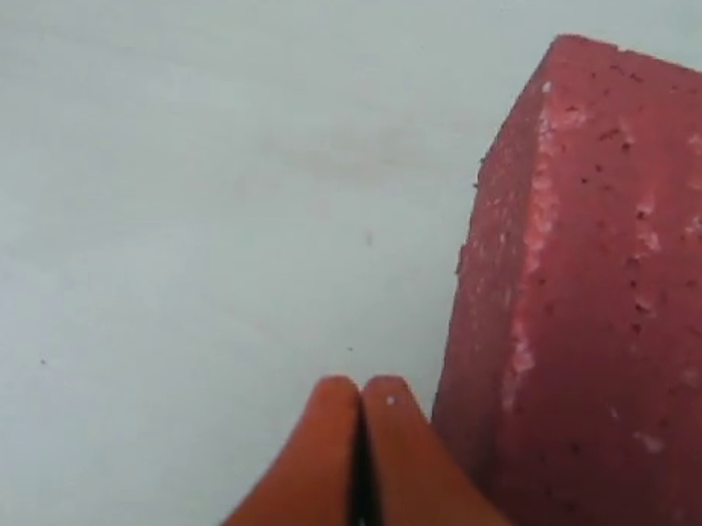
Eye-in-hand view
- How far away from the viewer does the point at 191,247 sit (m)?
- The depth is 0.222 metres.
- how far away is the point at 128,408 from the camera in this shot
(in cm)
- That's 21.0 centimetres.
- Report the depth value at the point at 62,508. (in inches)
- 8.0 inches.
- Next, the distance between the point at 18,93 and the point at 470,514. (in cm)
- Around 19.2 centimetres.
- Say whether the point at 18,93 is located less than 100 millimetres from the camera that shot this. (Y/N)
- N
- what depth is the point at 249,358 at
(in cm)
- Depth: 22.0 centimetres.
